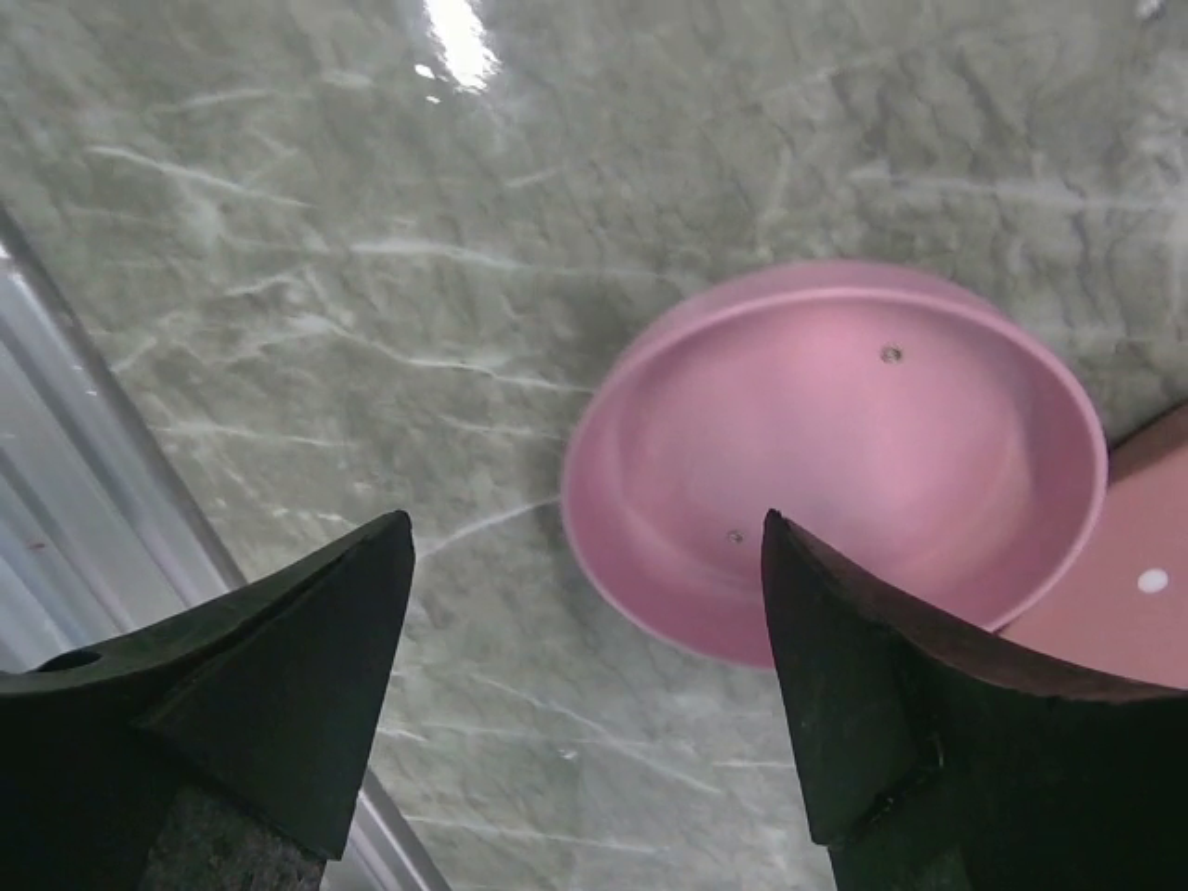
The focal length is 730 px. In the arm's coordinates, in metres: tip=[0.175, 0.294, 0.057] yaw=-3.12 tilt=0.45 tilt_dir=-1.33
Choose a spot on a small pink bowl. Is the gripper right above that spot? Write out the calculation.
Small pink bowl: pixel (864, 400)
Where the gripper would land: (595, 483)
Error right in the image ≈ 0.059 m
Error up in the image ≈ 0.018 m
Image right, in the arm's axes = (cos(yaw), sin(yaw)) = (cos(-3.12), sin(-3.12)) = (-1.000, -0.022)
Image up, in the arm's axes = (-sin(yaw), cos(yaw)) = (0.022, -1.000)
Move = error right × image right + error up × image up = 0.059 × (-1.000, -0.022) + 0.018 × (0.022, -1.000) = (-0.059, -0.019) m
New position = tip + move = (0.175, 0.294) + (-0.059, -0.019) = (0.116, 0.275) m
Length of the move = √((-0.059)² + (-0.019)²) = 0.062 m
Lined up (within 0.02 m)? 0.062 ≥ 0.02, so no
